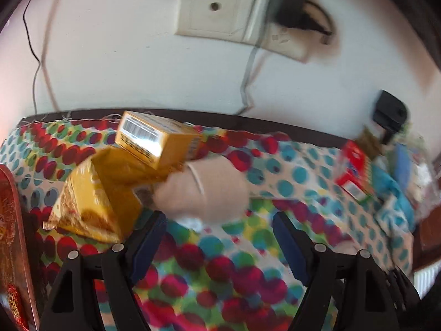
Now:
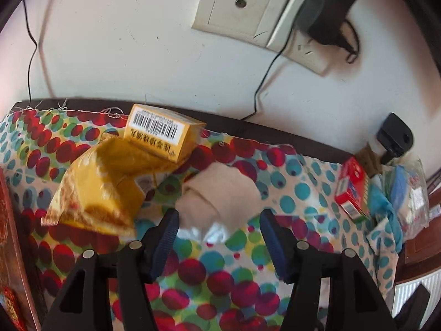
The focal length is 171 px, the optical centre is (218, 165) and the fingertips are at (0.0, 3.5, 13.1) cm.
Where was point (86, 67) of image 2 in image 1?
[87, 80]
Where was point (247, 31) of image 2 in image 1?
[224, 30]
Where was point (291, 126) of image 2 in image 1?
[284, 117]
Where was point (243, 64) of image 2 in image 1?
[226, 61]
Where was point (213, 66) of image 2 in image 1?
[199, 66]
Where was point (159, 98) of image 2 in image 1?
[155, 102]
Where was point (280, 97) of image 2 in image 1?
[268, 89]
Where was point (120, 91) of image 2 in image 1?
[118, 99]
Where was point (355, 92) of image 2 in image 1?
[339, 73]
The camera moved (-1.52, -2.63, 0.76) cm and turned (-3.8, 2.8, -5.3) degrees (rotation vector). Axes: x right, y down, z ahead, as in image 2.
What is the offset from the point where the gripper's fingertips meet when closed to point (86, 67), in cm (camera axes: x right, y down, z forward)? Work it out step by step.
In image 1: (87, 80)
Lens distortion: too large to triangulate
Depth by eye ≈ 15.4 cm
Right of the camera ≈ -18.4 cm
Down from the camera ≈ -13.5 cm
Offset = (right, down, depth) − fingertips = (-18.4, -13.5, 15.4) − (0.0, 3.5, 13.1) = (-18.4, -17.0, 2.3) cm
Between the fingers? no
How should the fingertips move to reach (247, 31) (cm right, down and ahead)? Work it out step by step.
In image 1: (224, 30)
Lens distortion: too large to triangulate
Depth by eye ≈ 13.4 cm
Right of the camera ≈ 3.0 cm
Down from the camera ≈ -13.7 cm
Offset = (right, down, depth) − fingertips = (3.0, -13.7, 13.4) − (0.0, 3.5, 13.1) = (3.0, -17.2, 0.3) cm
Between the fingers? no
